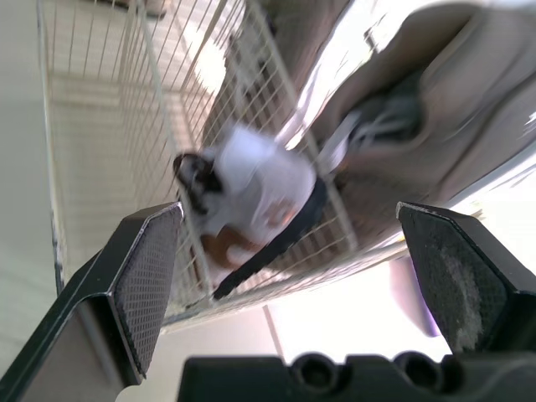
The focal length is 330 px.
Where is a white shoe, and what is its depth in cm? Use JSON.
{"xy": [257, 196], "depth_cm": 17.0}
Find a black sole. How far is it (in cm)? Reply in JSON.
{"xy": [310, 215], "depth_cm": 18.4}
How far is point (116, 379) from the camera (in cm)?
6.7
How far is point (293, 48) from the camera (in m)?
0.253
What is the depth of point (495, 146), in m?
0.141
